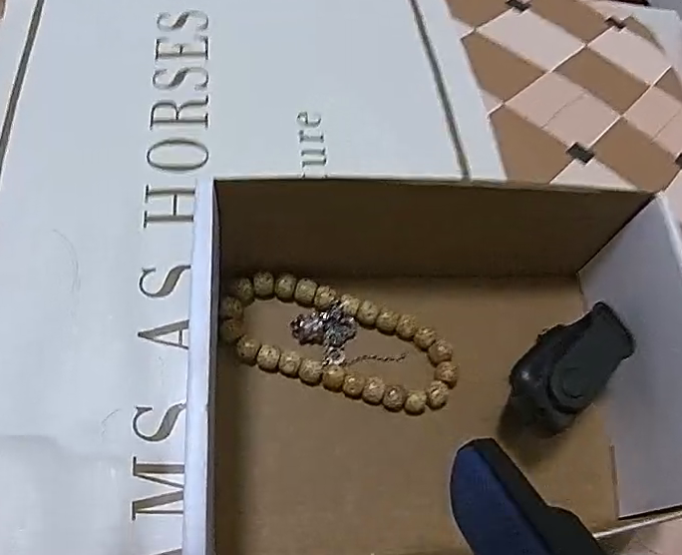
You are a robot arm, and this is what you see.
### What distance separates the spot at pixel (390, 293) from the camera in meters? Number only.
0.257

### Tell me the distance between the camera and the spot at pixel (7, 498). (Unit: meters) Number only.
0.195

### How far away does the spot at pixel (141, 453) sit from the point where this was shot in meters? Number only.
0.214

### From where this photo was taken, how far away is the spot at pixel (131, 249) in meters? Number only.
0.249

### Tell me the distance from the viewpoint to the spot at pixel (254, 414). (Unit: meters) Number only.
0.227

### How far into the scene is the spot at pixel (191, 481), counting from the camera in meters? Number only.
0.148

### The spot at pixel (141, 453) to the spot at pixel (191, 481), how far in meters? Number only.
0.077

### Checking: how far is the spot at pixel (350, 467) from my camera right now in meters? Number only.
0.225

